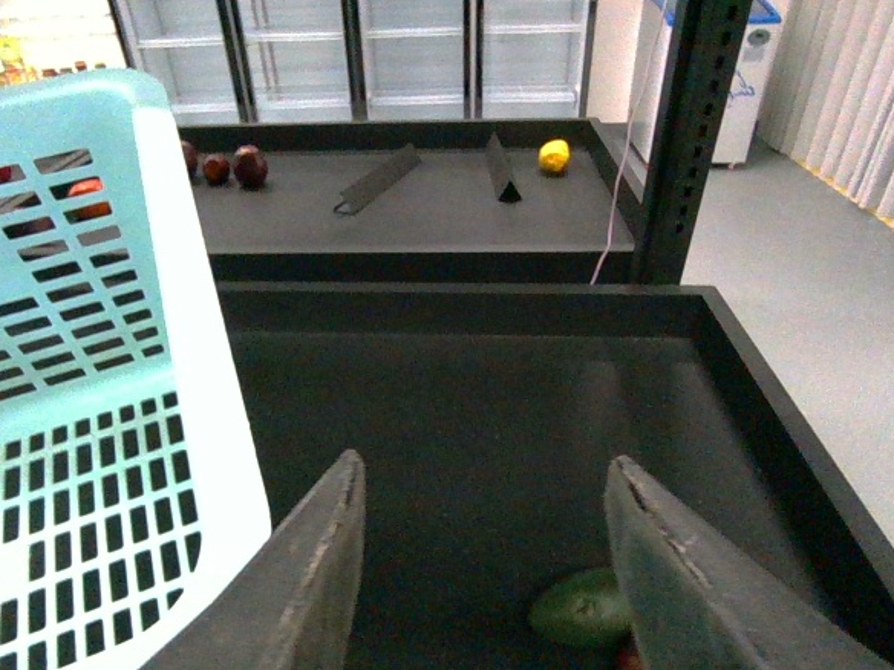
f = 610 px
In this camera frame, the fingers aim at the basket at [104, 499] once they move down.
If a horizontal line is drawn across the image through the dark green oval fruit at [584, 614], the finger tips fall above it.
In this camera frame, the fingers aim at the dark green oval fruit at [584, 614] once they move down.
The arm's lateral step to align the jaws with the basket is 8.0 inches left.
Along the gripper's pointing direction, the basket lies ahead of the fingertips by 7.4 inches.
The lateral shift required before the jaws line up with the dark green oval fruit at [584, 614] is 4.2 inches right.
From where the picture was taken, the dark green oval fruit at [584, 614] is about 18.4 inches away.
